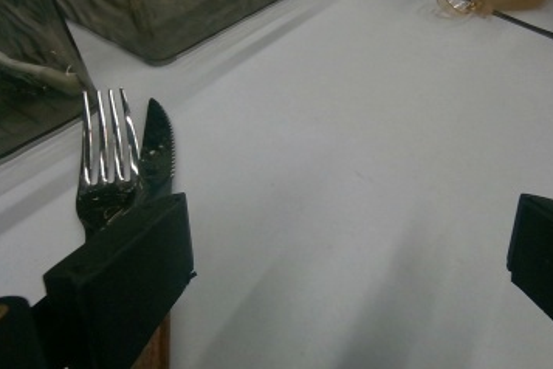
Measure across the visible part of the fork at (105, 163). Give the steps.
Actual span: about 2.4 cm
Edge pixels: (80, 162), (136, 166)
Span in pixels = sqrt((136 - 80)^2 + (166 - 162)^2) = 56 px
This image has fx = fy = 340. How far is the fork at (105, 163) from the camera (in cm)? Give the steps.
Distance from the camera = focal length * actual span / span in pixels = 340 * 2.4 / 56 = 14.6 cm
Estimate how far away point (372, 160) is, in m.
0.174
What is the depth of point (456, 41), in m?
0.261
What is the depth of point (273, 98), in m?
0.193
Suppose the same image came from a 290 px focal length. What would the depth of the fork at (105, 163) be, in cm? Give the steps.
Distance from the camera = focal length * actual span / span in pixels = 290 * 2.4 / 56 = 12.4 cm
